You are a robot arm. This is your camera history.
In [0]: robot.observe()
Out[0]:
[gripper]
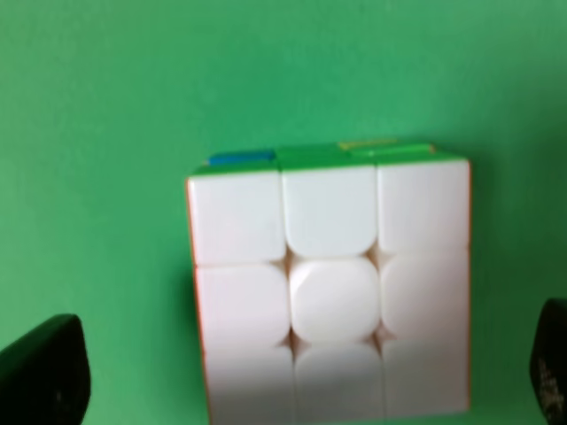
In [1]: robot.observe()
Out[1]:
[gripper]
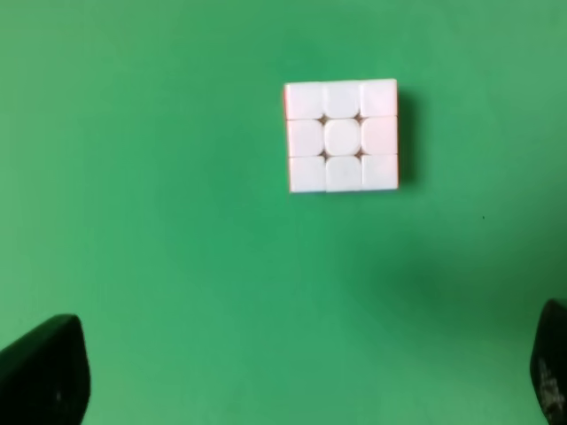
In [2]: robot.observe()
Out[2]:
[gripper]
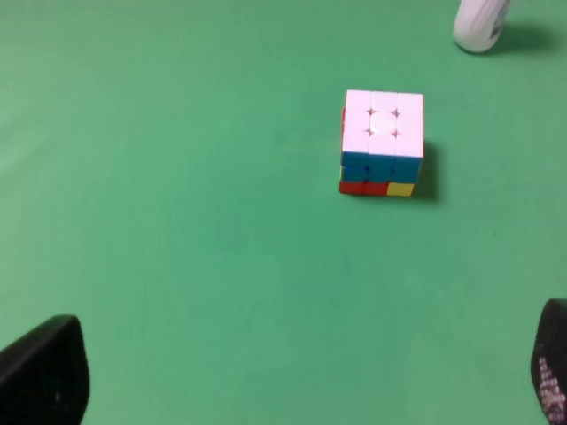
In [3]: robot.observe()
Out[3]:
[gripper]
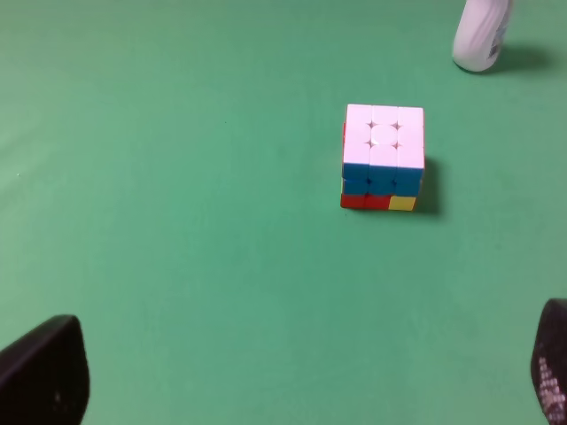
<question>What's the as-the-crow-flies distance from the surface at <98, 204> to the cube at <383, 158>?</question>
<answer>roughly 22.2 centimetres</answer>
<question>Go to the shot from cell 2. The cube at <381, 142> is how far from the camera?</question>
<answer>Depth: 37.4 centimetres.</answer>
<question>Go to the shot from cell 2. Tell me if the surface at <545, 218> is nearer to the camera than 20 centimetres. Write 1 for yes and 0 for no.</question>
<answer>0</answer>
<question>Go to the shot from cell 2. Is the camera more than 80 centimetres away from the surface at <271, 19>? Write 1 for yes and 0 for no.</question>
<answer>0</answer>
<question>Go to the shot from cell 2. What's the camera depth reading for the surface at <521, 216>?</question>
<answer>About 40.2 centimetres.</answer>
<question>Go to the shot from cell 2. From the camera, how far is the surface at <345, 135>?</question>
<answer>37.7 centimetres or so.</answer>
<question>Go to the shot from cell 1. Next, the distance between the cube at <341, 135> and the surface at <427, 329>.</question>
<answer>About 14.8 centimetres apart.</answer>
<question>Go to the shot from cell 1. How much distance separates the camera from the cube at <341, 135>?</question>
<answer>Around 28.0 centimetres.</answer>
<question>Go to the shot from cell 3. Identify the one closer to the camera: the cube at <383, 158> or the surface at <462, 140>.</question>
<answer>The nearer one is the cube at <383, 158>.</answer>
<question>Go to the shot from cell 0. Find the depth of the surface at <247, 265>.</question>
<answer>About 11.9 centimetres from the camera.</answer>
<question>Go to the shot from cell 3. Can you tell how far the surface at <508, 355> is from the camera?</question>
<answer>It's about 34.8 centimetres away.</answer>
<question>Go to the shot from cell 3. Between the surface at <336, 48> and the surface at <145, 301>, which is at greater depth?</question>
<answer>I'd go with the surface at <336, 48>.</answer>
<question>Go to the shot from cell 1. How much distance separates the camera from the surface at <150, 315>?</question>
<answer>35.0 centimetres or so.</answer>
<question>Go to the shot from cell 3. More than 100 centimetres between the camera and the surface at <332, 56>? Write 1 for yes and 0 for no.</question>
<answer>0</answer>
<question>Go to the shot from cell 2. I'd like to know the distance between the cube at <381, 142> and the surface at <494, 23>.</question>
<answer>Just about 16.9 centimetres.</answer>
